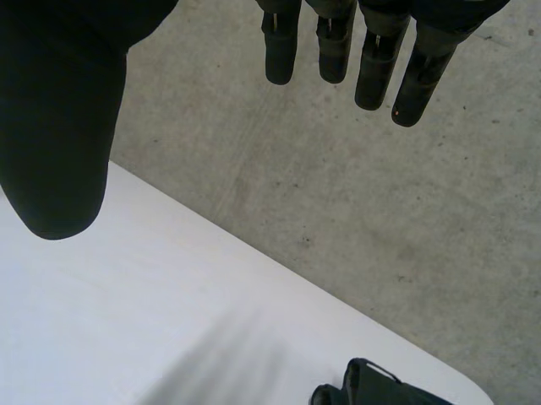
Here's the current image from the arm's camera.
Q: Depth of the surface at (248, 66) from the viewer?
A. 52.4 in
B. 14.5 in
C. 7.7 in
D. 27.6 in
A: D. 27.6 in
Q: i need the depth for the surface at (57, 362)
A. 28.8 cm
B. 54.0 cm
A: A. 28.8 cm
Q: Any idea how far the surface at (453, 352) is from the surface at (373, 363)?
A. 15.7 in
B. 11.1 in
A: B. 11.1 in
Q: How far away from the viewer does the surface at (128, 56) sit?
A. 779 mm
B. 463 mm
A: A. 779 mm
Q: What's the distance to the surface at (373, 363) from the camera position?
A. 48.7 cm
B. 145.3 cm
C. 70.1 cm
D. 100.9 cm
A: A. 48.7 cm
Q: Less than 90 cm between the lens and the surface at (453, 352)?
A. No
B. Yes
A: B. Yes
